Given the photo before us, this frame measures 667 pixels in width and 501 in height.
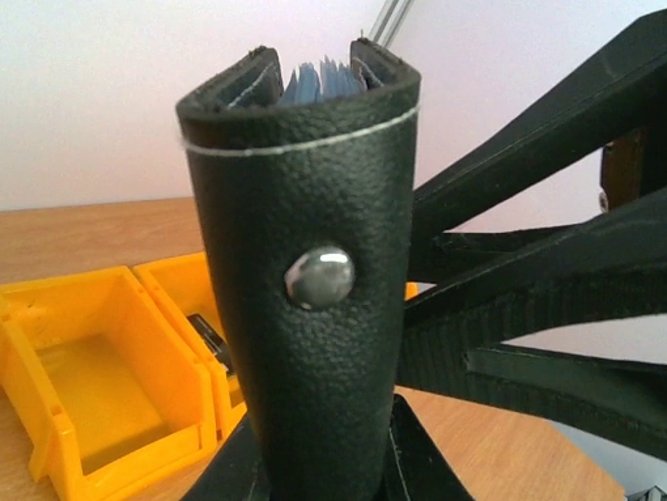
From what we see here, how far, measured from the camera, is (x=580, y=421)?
0.093 m

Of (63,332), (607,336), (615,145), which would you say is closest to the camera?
(615,145)

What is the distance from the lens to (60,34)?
0.496 m

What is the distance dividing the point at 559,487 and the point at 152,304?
53.0 cm

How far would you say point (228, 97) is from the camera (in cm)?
5.8

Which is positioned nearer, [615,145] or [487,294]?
[487,294]

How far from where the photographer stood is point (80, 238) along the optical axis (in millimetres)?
592

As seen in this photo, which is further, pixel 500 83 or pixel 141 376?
pixel 500 83

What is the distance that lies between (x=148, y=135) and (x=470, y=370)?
0.641 metres

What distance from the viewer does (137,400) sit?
1.493 feet

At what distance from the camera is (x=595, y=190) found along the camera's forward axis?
706 mm

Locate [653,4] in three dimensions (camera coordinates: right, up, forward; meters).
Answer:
(0.402, 0.309, 0.636)

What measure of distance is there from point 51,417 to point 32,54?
359mm

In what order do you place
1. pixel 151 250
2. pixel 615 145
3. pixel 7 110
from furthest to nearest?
pixel 151 250 > pixel 7 110 > pixel 615 145

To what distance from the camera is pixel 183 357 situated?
0.422 meters

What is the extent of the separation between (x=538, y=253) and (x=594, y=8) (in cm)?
74.3

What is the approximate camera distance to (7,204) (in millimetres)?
570

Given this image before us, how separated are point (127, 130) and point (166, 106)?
0.058m

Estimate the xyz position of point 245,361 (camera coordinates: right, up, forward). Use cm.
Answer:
(-1.0, -1.2, 5.5)

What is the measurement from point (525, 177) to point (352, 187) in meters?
0.076

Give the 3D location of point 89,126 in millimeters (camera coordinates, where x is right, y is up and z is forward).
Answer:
(-282, 144, 583)

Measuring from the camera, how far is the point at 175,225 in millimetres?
699

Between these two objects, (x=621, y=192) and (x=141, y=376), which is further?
(x=141, y=376)
